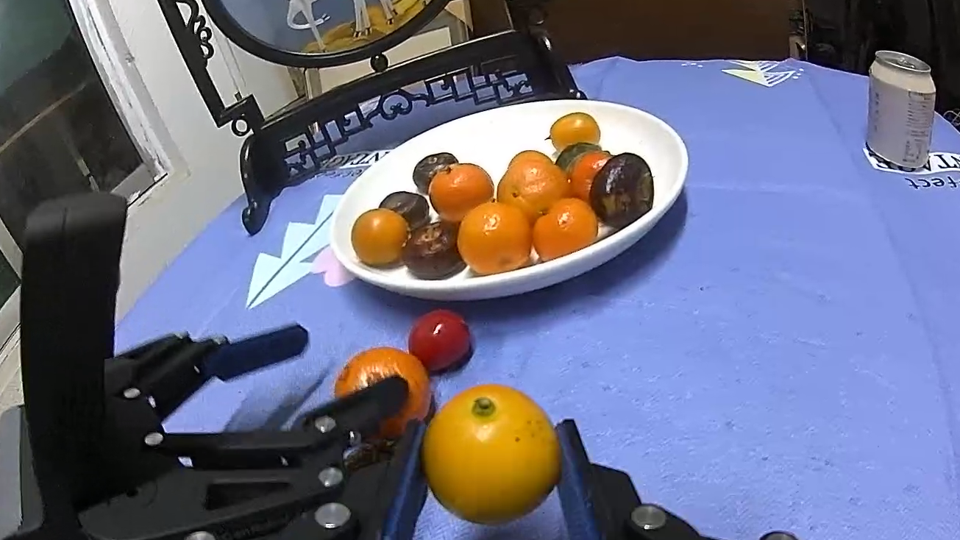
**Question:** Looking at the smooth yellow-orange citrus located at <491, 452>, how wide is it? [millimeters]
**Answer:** 33

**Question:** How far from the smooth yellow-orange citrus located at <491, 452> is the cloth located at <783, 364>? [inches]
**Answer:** 6.1

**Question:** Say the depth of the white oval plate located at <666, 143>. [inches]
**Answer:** 11.1

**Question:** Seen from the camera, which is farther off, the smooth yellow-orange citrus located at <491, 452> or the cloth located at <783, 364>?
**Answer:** cloth

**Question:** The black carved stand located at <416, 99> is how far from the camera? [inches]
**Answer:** 18.0

